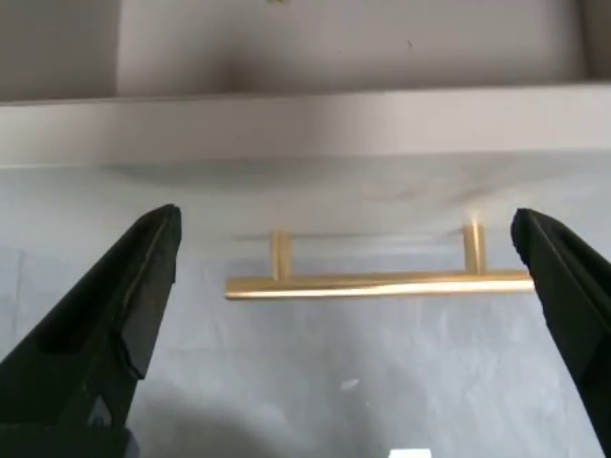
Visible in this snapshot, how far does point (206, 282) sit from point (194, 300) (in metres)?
0.034

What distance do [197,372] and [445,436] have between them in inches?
14.61

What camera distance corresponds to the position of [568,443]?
61.1cm

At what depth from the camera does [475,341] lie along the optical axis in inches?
25.00

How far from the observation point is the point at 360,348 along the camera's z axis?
0.642 meters

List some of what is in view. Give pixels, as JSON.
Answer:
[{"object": "brass handle", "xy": [381, 285]}]

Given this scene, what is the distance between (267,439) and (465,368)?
30.4cm

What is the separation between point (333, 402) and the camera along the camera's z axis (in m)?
0.636

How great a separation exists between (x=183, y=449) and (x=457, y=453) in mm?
394

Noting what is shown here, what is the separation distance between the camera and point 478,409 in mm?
622

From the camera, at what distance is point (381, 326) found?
0.645 metres

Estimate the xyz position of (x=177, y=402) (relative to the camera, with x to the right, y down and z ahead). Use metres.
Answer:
(-0.187, 0.256, 0.651)

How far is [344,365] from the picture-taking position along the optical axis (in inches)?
25.24

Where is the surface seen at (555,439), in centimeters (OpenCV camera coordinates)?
(35.6, 30.0, 61.3)

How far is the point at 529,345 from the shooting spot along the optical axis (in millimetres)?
632
